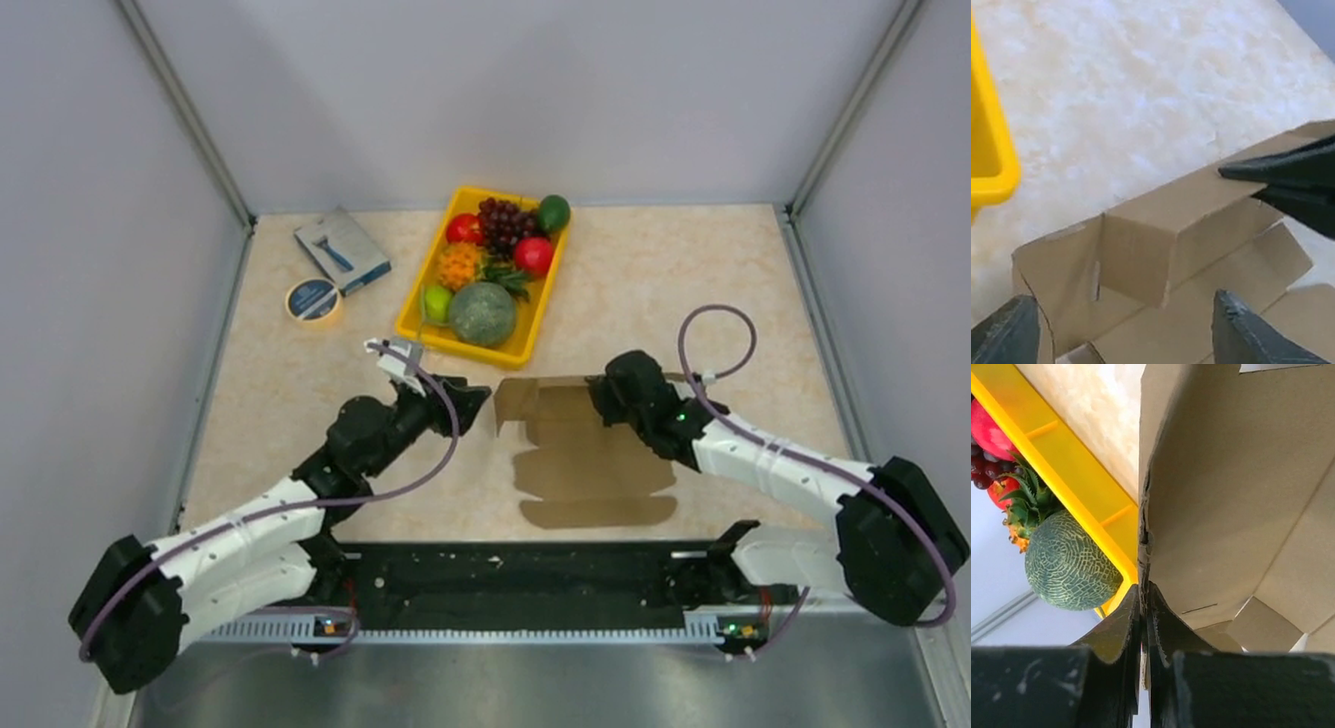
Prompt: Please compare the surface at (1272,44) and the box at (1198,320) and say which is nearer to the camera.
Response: box at (1198,320)

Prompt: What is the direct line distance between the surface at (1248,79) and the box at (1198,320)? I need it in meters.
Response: 0.311

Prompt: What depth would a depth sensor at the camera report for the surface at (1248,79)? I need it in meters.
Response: 0.607

